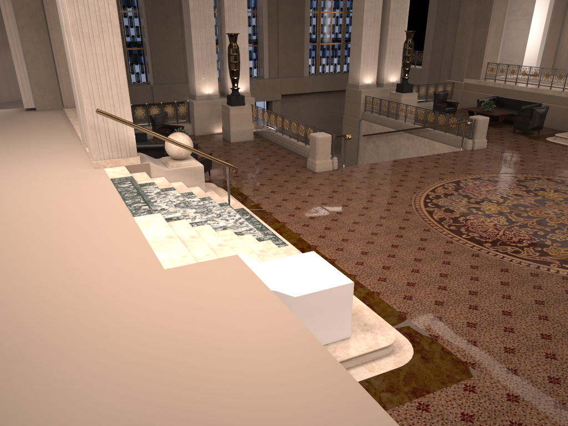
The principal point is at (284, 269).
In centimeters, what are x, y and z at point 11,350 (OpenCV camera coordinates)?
(-202, 60, 362)

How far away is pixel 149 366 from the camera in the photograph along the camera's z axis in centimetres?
346

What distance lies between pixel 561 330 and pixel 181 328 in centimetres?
431

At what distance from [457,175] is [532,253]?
4.08 meters

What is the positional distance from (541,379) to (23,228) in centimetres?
586

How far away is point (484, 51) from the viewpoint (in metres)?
17.7

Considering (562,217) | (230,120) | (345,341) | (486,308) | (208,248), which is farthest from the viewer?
(230,120)

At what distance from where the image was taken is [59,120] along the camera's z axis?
1171 centimetres

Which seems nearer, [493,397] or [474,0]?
[493,397]

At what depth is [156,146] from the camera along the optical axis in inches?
428

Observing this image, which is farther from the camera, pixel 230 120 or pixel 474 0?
pixel 474 0

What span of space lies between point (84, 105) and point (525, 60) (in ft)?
63.9

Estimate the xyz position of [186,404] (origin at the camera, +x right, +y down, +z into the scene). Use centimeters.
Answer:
(-62, 86, 312)

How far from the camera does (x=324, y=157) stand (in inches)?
439

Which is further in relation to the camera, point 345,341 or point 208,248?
point 208,248

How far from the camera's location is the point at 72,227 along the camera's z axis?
18.9 feet

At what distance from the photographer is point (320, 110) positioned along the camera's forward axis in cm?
2433

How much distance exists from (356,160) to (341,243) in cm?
1070

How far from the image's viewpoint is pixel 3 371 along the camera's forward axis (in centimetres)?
340

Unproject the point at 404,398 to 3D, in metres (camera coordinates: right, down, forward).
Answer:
(1.12, 1.21, 4.56)

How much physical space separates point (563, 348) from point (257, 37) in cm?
2046

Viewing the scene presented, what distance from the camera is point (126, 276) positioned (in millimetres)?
4654

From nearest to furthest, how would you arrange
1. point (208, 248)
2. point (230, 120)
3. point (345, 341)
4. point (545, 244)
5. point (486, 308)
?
point (345, 341), point (208, 248), point (486, 308), point (545, 244), point (230, 120)
